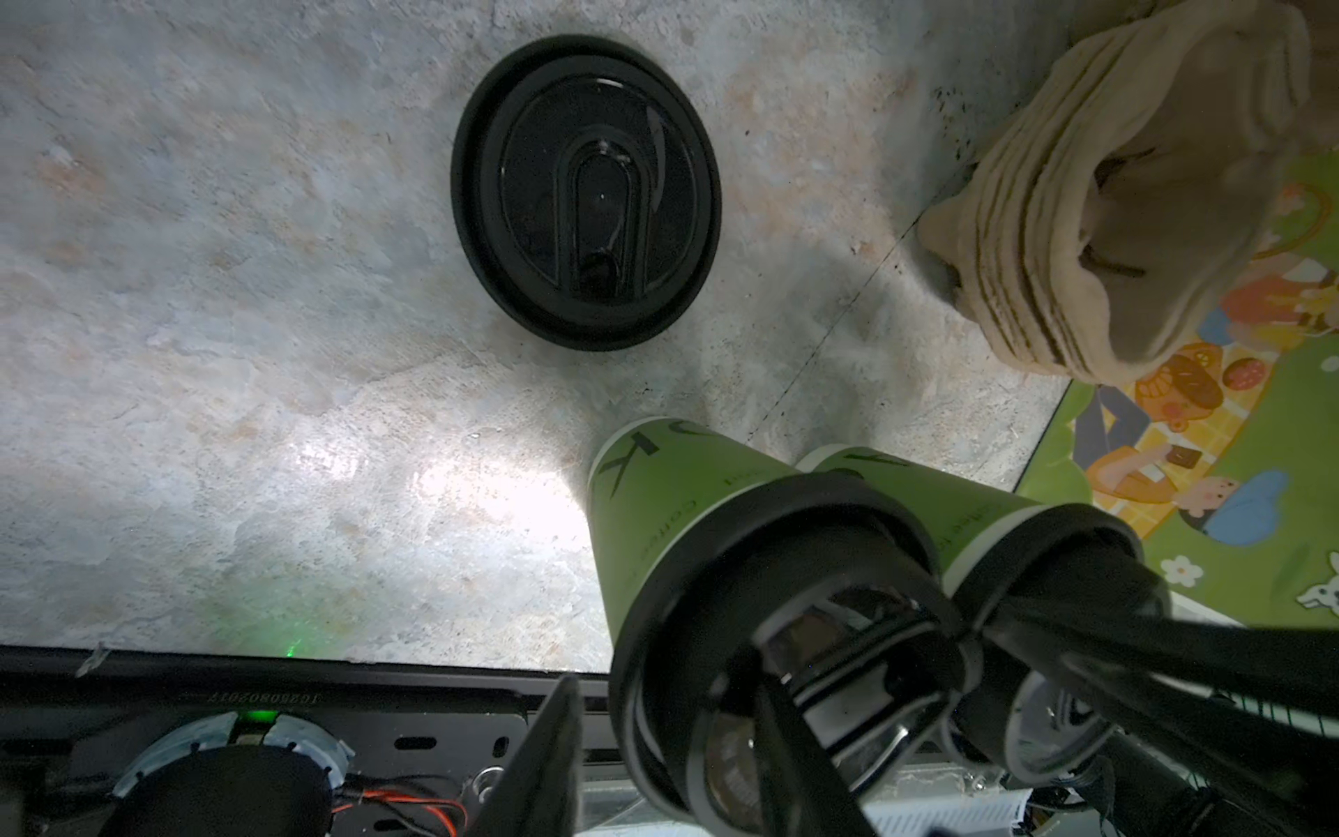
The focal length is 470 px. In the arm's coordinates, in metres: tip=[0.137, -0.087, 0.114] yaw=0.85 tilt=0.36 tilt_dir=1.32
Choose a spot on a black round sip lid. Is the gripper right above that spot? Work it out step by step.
Black round sip lid: at (583, 164)
Going straight down, the gripper lands at: (655, 702)
Gap right in the picture ≈ 0.006 m, after correcting for the viewing angle (in raw pixels, the point is left of the landing spot)
Gap up in the picture ≈ 0.105 m
Picture right, in the arm's axes = (cos(yaw), sin(yaw)) = (cos(0.85), sin(0.85)) = (0.660, 0.751)
Picture up, in the arm's axes = (-sin(yaw), cos(yaw)) = (-0.751, 0.660)
Move = gap right * picture right + gap up * picture up = 0.006 * (0.660, 0.751) + 0.105 * (-0.751, 0.660) = (-0.075, 0.074) m
Goal = tip + move = (0.137, -0.087) + (-0.075, 0.074) = (0.062, -0.013) m
Length of the move = sqrt((-0.075)^2 + 0.074^2) = 0.105 m
Lined up (within 0.02 m)? 0.105 >= 0.02, so no
